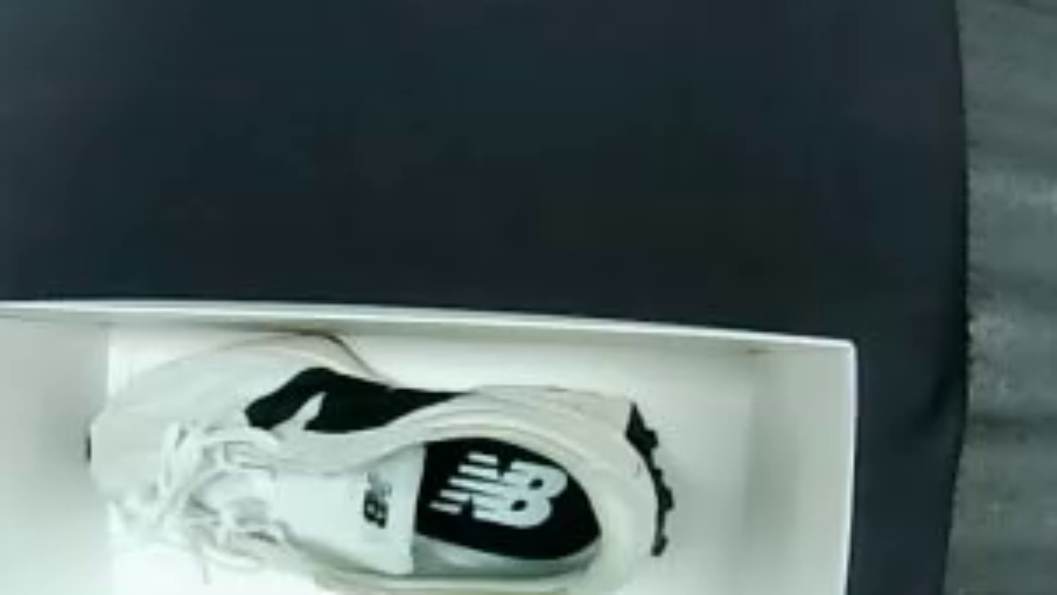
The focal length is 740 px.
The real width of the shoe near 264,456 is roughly 8.9 cm.
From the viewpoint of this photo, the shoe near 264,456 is 28.8 cm away.
